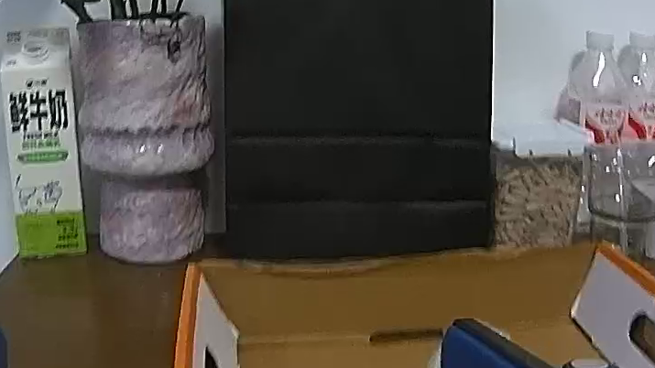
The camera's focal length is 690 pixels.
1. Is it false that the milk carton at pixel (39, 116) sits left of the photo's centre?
no
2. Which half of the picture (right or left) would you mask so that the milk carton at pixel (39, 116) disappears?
left
